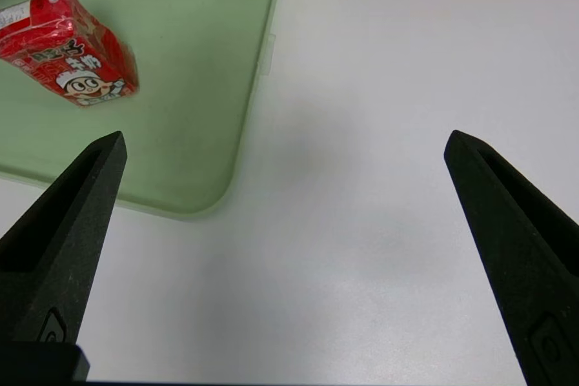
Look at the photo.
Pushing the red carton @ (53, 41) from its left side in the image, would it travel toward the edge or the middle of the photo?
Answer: the middle
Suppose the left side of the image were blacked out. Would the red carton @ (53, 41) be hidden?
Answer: yes
